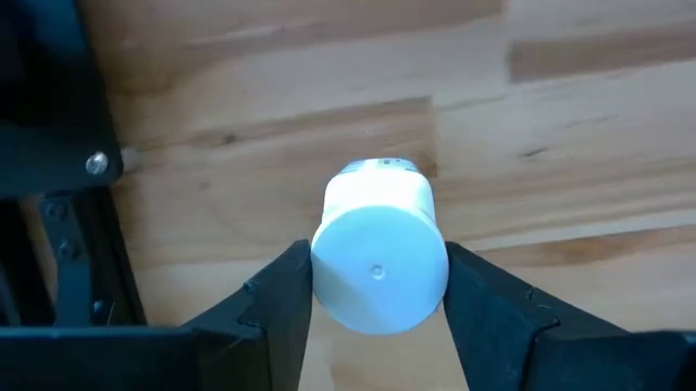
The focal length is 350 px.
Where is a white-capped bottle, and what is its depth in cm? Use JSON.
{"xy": [380, 259], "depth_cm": 9.7}
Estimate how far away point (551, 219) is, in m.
0.200
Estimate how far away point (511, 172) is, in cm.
19.4
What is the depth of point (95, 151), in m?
0.173
